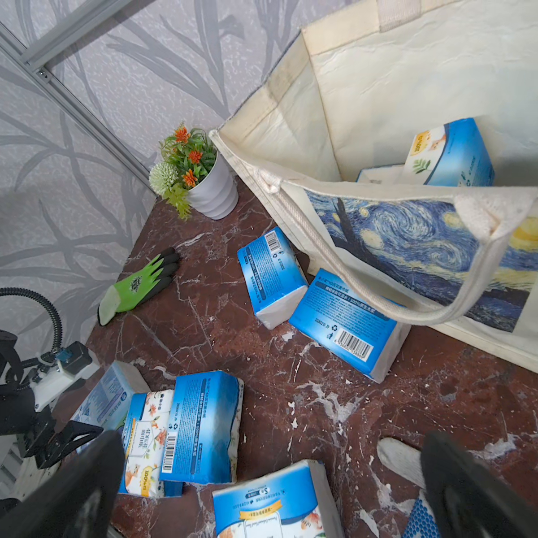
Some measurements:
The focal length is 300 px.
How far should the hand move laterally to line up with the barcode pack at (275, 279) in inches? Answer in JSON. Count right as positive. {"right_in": 0.2}
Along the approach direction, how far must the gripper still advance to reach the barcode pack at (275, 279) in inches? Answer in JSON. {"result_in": 14.0}
